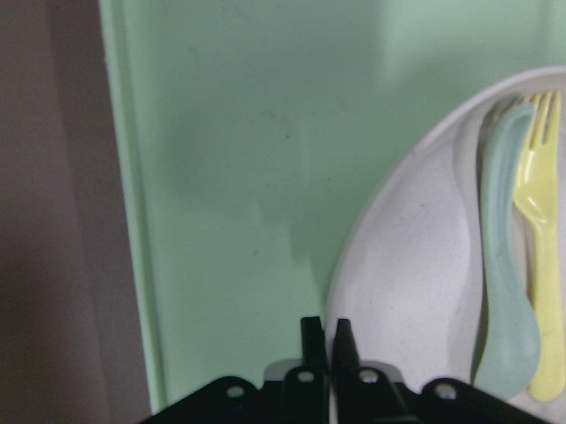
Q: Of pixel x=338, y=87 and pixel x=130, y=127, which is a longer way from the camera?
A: Pixel x=338, y=87.
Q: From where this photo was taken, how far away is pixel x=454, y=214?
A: 19.1cm.
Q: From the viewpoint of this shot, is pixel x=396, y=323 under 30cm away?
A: Yep.
